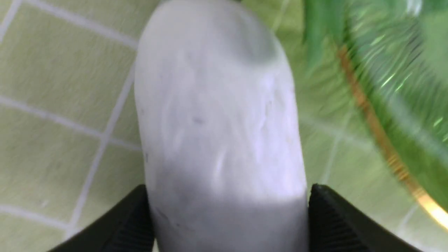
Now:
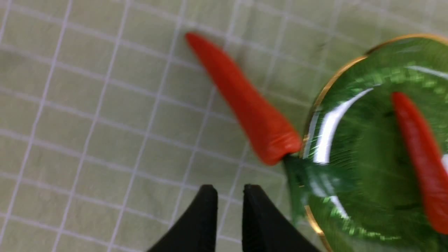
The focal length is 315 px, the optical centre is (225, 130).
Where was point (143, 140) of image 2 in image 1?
out of view
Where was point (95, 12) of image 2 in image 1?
out of view
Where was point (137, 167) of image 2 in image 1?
out of view
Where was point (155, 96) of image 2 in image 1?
out of view
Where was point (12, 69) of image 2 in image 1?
out of view
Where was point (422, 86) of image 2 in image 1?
out of view
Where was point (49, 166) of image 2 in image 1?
out of view
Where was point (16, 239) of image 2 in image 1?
out of view
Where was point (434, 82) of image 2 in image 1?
out of view
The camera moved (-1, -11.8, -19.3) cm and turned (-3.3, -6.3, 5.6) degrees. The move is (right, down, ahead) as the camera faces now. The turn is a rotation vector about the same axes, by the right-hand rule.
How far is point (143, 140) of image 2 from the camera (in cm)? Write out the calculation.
Same point in image 1: out of view, so can't triangulate
Estimated depth ≈ 31.1 cm
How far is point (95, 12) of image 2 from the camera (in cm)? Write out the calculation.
Same point in image 1: out of view, so can't triangulate
Estimated depth ≈ 30.5 cm
